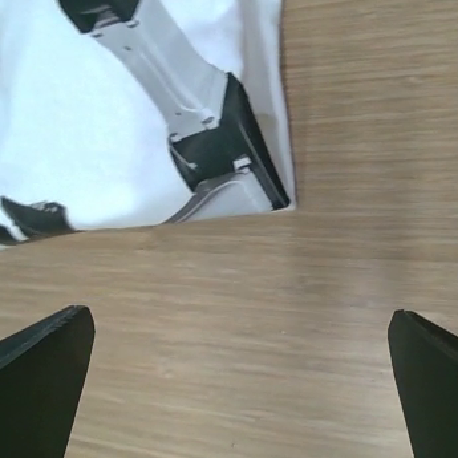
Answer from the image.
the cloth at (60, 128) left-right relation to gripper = left
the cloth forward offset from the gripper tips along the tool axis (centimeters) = 18
